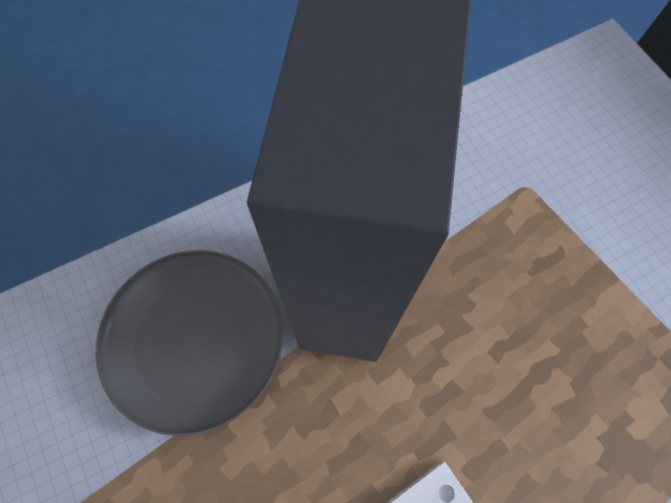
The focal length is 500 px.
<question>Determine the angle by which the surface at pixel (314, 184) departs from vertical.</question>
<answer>about 90 deg</answer>
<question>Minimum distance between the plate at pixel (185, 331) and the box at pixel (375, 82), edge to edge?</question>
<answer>about 0.011 metres</answer>
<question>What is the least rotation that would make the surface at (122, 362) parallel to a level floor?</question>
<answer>about 21 deg</answer>
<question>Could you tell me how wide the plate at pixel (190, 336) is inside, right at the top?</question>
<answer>about 0.133 metres</answer>
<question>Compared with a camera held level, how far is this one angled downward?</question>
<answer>about 69 deg</answer>
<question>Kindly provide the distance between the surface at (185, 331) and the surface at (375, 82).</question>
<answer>about 0.280 metres</answer>
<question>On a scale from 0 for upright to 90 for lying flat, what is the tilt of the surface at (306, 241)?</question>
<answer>about 0 deg</answer>
